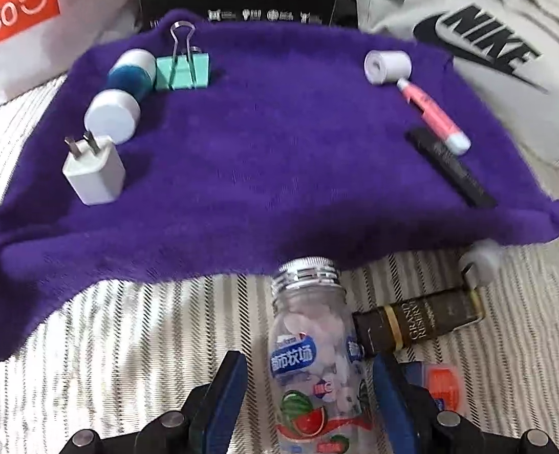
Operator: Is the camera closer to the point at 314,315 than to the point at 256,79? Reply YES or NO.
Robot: YES.
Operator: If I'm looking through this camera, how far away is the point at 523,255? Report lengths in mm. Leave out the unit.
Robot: 173
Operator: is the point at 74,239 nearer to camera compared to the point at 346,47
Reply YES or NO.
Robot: YES.
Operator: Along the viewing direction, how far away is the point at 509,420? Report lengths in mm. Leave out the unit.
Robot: 113
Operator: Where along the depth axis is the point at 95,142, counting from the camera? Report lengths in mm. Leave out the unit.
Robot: 146
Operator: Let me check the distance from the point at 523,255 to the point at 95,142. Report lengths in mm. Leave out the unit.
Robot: 280
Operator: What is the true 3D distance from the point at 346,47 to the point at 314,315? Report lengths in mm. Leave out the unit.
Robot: 243
